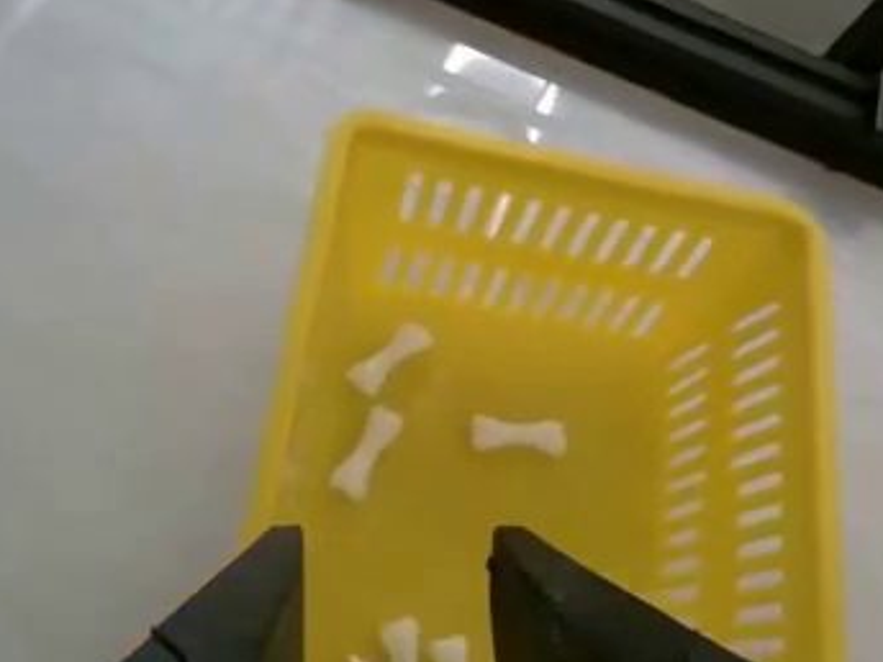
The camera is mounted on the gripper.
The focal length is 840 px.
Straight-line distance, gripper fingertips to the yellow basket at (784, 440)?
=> about 11.2cm
